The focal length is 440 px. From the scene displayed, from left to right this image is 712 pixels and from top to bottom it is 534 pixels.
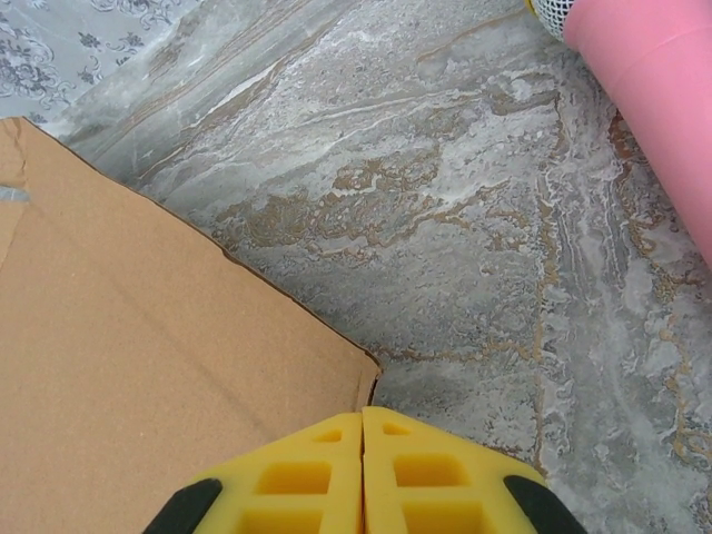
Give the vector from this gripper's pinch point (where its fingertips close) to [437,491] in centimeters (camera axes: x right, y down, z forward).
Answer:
(1.0, -0.4, -3.3)

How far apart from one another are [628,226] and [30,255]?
0.948 feet

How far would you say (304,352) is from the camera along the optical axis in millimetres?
157

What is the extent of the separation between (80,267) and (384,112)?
6.69 inches

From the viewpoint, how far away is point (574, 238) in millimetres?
147

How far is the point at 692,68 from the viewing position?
11.7 centimetres

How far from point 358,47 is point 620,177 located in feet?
0.471

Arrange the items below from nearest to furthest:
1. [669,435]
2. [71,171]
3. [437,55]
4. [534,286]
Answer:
[669,435]
[534,286]
[437,55]
[71,171]

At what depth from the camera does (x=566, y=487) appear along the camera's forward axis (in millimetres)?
126

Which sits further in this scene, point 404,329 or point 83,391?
point 83,391

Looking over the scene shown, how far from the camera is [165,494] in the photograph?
0.172 meters

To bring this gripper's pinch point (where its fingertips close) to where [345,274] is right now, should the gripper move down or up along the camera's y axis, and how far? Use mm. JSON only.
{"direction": "up", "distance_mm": 33}

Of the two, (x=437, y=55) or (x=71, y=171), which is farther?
(x=71, y=171)

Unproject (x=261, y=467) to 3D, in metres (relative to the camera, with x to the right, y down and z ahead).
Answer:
(-0.015, 0.032, 0.069)

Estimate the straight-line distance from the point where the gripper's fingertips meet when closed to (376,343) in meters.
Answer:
0.073

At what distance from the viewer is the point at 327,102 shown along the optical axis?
0.722ft

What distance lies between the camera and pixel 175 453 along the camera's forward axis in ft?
0.569

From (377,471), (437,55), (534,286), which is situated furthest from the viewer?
(437,55)

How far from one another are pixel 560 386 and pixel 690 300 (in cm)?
4.5

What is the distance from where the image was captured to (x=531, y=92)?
0.566 ft

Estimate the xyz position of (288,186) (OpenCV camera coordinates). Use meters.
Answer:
(-0.034, -0.040, 0.212)

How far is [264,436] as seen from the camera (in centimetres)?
15.9

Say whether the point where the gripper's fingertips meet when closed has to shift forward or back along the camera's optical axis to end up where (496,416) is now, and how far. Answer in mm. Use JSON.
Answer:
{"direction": "forward", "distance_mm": 46}

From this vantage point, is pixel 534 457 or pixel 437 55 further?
pixel 437 55

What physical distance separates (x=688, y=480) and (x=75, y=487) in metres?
0.230

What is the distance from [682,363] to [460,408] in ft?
0.217

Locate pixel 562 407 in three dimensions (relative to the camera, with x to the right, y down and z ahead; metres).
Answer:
(0.063, 0.043, 0.133)
